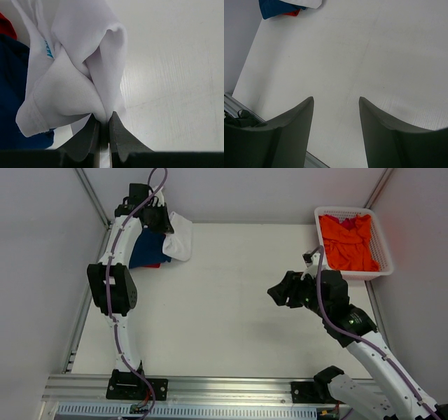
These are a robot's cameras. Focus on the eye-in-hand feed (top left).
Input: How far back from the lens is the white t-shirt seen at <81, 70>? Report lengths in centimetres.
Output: Close to 13.2 centimetres.
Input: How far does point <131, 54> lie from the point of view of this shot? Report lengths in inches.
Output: I'd estimate 12.7 inches.
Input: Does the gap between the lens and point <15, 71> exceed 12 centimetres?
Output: yes
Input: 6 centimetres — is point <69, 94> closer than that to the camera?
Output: no
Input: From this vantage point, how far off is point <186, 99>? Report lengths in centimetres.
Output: Point <186, 99> sits about 36.8 centimetres away.
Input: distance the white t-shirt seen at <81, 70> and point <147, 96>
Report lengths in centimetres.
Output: ~22.6 centimetres
